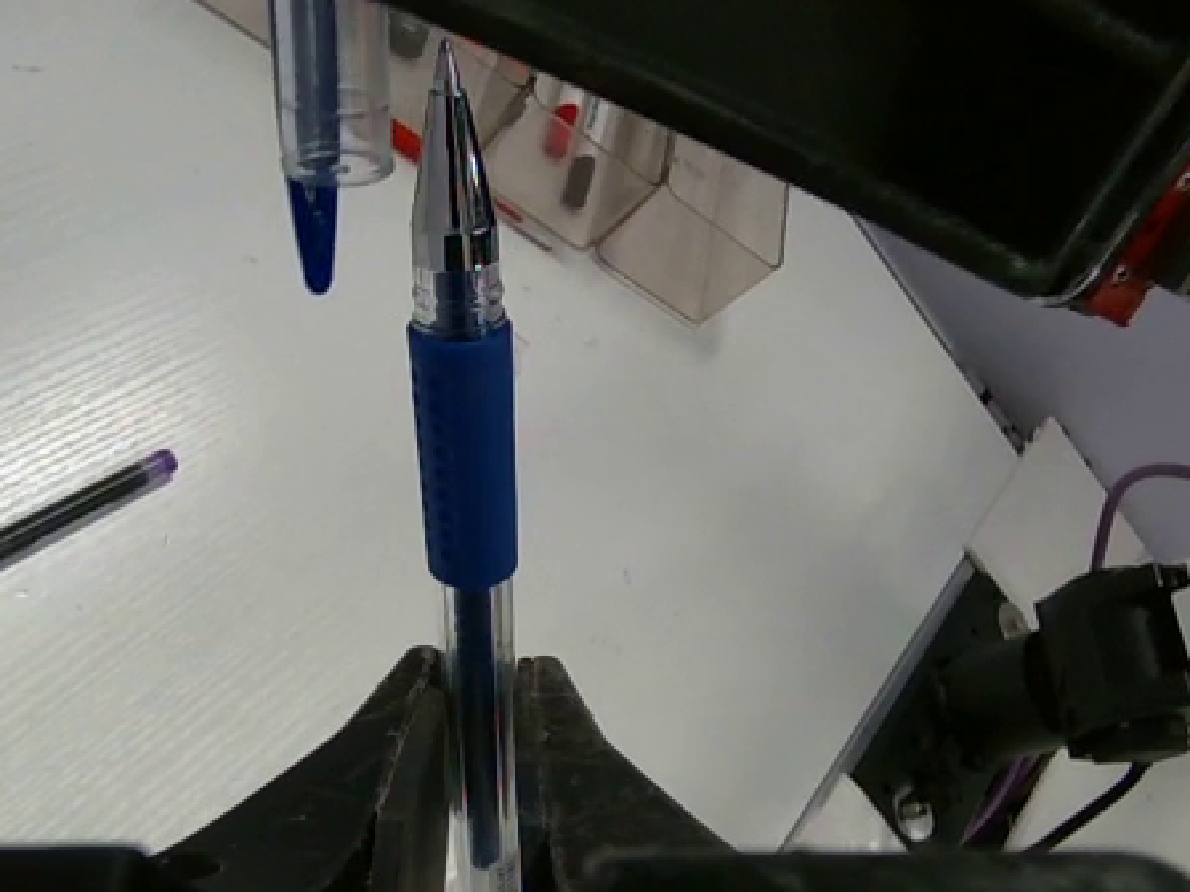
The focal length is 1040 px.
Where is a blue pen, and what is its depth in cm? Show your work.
Location: (325, 33)
Edge pixels: (278, 102), (387, 94)
Size in pixels = √((387 - 278)² + (102 - 94)²) = 109 px
Real size ≈ 1.0 cm
Distance = focal length · real size / size in pixels = 1040 · 1.0 / 109 = 9.5 cm
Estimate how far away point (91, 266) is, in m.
0.39
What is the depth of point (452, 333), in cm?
10.0
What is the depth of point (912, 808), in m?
0.53
